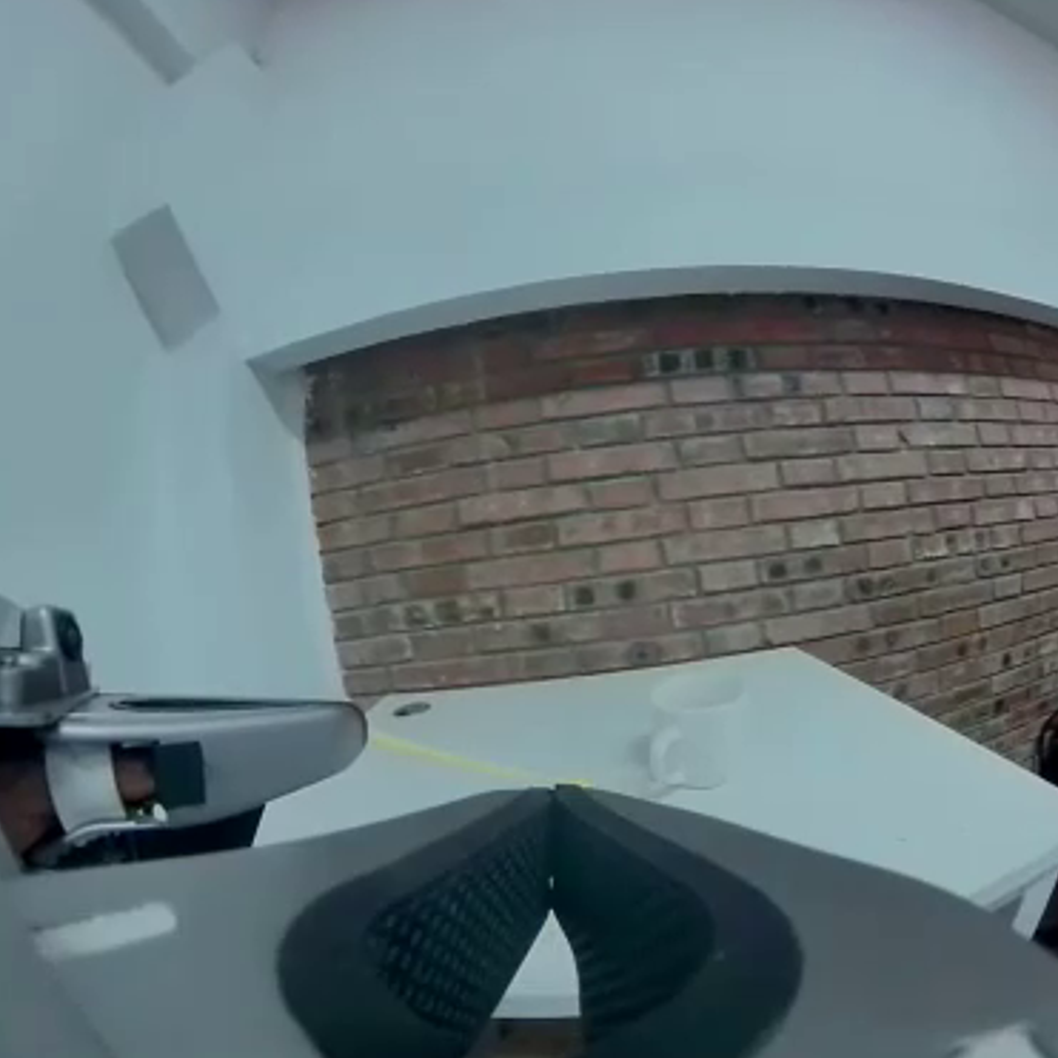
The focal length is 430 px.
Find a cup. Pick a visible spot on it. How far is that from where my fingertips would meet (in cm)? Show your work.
Where the fingertips would meet: at (531, 792), depth ≈ 10.7 cm
Cup: at (708, 745), depth ≈ 37.4 cm
Forward = object depth − fingertip depth = 37.4 − 10.7 = 26.7 cm
Right of the fingertips ≈ 14.6 cm
Down from the fingertips ≈ 9.1 cm
Straight-line distance = √(forward² + right² + down²) = √(26.7² + 14.6² + 9.1²) = 31.8 cm
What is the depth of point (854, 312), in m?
0.700
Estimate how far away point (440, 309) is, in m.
0.628
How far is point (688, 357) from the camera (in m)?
0.733
